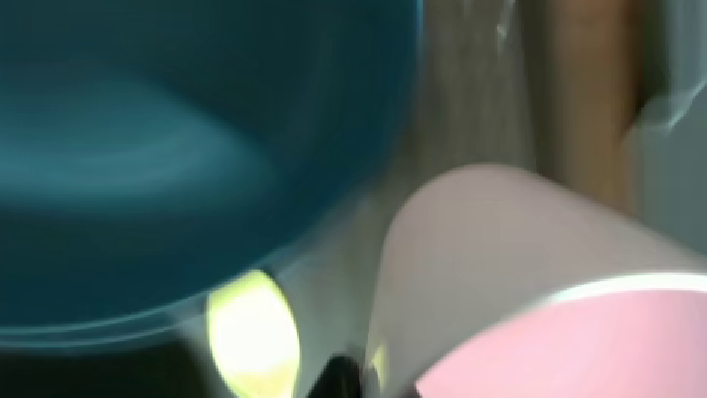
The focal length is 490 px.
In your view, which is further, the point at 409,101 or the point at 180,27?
the point at 409,101

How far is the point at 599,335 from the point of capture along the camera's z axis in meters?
0.101

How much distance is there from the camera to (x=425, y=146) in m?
0.230

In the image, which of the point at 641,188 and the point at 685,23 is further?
the point at 641,188

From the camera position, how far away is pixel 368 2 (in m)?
0.177

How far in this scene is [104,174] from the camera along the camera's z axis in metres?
0.176

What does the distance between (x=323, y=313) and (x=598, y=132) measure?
186mm

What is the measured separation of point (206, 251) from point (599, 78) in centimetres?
23.3

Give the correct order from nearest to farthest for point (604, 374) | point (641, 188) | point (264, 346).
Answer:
point (604, 374) → point (264, 346) → point (641, 188)

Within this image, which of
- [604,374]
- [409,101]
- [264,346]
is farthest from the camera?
[409,101]

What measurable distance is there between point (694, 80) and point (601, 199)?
7.6 centimetres

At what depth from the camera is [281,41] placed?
192 mm

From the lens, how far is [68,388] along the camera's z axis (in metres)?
0.177

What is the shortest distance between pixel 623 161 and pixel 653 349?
0.221 meters

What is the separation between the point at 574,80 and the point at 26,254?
26.3 cm

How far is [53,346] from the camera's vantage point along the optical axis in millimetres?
174

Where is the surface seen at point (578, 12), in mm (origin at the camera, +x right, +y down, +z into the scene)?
(122, -101, 262)

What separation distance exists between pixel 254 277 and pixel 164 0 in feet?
0.357

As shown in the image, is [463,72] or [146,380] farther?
[463,72]

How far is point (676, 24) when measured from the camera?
9.60 inches

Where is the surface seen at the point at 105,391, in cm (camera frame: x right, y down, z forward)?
(-9.3, 7.3, 18.2)

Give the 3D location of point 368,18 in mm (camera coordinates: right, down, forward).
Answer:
(5, -65, 177)

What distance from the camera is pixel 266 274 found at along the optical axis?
204mm
